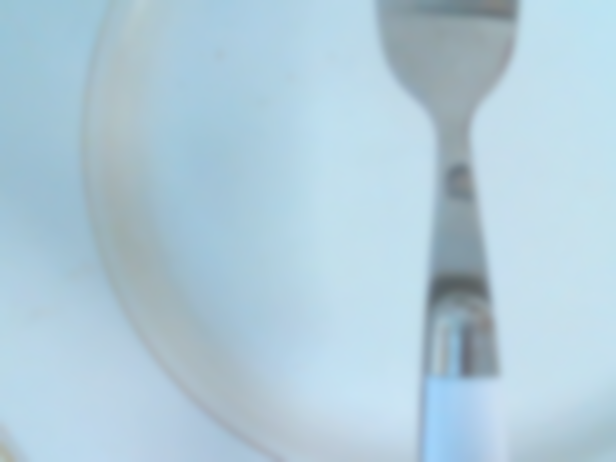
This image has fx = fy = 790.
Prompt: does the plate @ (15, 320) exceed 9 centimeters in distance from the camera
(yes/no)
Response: yes

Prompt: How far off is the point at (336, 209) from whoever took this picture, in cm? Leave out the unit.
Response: 18.8

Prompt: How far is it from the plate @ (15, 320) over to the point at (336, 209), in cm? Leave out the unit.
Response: 8.2

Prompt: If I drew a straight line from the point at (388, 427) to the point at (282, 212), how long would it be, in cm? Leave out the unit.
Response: 5.8

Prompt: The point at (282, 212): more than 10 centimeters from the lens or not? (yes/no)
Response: yes

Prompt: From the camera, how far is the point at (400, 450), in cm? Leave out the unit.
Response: 19.3

